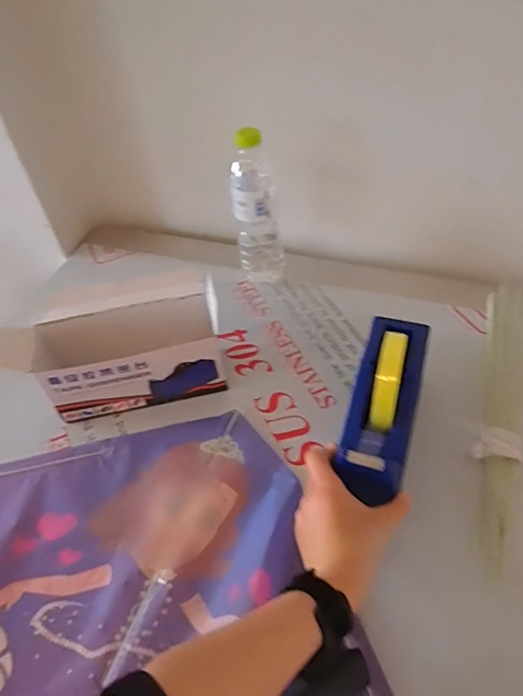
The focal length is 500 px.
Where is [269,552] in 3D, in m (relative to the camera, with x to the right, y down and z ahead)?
(0.008, 0.195, 0.477)

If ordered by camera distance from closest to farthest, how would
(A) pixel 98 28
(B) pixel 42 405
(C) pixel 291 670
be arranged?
(C) pixel 291 670, (B) pixel 42 405, (A) pixel 98 28

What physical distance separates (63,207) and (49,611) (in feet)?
2.42

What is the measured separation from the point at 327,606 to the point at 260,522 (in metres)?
0.16

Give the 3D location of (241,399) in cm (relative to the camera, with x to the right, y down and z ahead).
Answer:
(-2.6, 6.5, 63.2)

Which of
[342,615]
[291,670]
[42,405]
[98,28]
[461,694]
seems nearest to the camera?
[291,670]

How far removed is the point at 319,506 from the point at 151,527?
7.92 inches

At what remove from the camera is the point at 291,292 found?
75.2cm

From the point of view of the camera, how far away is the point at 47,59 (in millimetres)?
857

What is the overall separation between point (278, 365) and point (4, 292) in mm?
1124

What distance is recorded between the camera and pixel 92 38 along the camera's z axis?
856mm

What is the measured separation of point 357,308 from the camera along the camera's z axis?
0.72 m

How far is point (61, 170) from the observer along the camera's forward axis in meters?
0.94

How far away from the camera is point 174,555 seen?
20.09 inches

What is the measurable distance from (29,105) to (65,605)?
81.8 centimetres

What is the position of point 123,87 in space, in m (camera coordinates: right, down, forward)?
(-0.250, -0.474, 0.910)

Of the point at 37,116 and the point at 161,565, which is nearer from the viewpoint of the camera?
the point at 161,565

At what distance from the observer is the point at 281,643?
331 mm

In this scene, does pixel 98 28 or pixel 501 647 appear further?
pixel 98 28

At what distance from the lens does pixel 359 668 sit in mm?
387

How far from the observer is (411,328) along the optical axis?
555 millimetres

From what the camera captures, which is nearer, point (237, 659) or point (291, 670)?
point (237, 659)

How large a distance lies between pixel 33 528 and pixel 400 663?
400 millimetres
